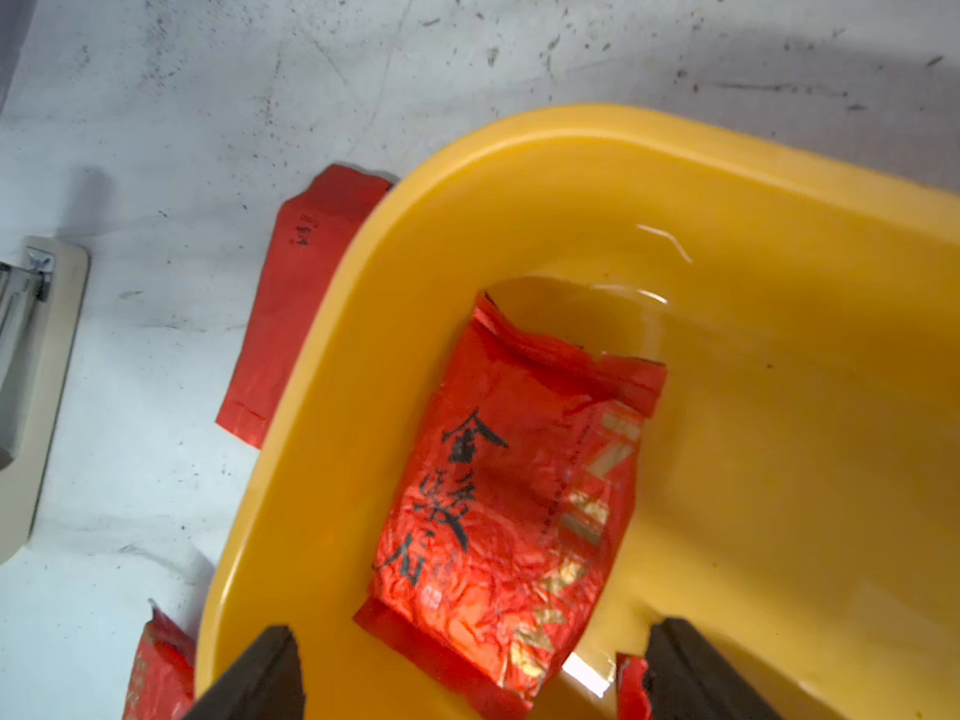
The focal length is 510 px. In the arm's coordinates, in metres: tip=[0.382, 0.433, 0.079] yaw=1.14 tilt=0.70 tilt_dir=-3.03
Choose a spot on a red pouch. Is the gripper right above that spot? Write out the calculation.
Red pouch: at (512, 510)
Where the gripper would land: (533, 592)
Gap right in the image ≈ -0.004 m
Gap up in the image ≈ 0.019 m
Image right, in the arm's axes = (cos(yaw), sin(yaw)) = (cos(1.14), sin(1.14)) = (0.418, 0.909)
Image up, in the arm's axes = (-sin(yaw), cos(yaw)) = (-0.909, 0.418)
Move = gap right × image right + gap up × image up = -0.004 × (0.418, 0.909) + 0.019 × (-0.909, 0.418) = (-0.019, 0.004) m
New position = tip + move = (0.382, 0.433) + (-0.019, 0.004) = (0.363, 0.437) m
Length of the move = √((-0.019)² + 0.004²) = 0.019 m
Lined up (within 0.02 m)? 0.019 < 0.02, so yes
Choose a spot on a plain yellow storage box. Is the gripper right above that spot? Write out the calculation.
Plain yellow storage box: at (919, 516)
Where the gripper would land: (533, 592)
Gap right in the image ≈ 0.085 m
Gap up in the image ≈ 0.021 m
Image right, in the arm's axes = (cos(yaw), sin(yaw)) = (cos(1.14), sin(1.14)) = (0.418, 0.909)
Image up, in the arm's axes = (-sin(yaw), cos(yaw)) = (-0.909, 0.418)
Move = gap right × image right + gap up × image up = 0.085 × (0.418, 0.909) + 0.021 × (-0.909, 0.418) = (0.016, 0.086) m
New position = tip + move = (0.382, 0.433) + (0.016, 0.086) = (0.398, 0.519) m
Length of the move = √(0.016² + 0.086²) = 0.087 m
Lined up (within 0.02 m)? 0.087 ≥ 0.02, so no
